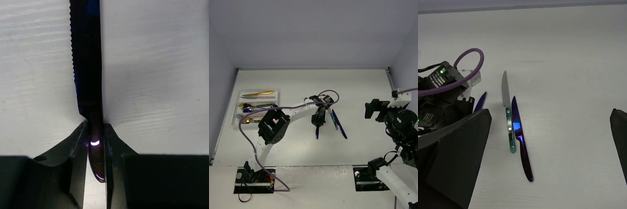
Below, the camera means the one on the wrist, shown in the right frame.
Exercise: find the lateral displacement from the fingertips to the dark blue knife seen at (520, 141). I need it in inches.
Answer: left 2.6
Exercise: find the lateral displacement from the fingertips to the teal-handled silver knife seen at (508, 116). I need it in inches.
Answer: left 4.0
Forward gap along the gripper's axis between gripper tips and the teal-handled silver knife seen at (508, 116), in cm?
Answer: 18.8
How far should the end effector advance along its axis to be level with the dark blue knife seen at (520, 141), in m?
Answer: 0.126
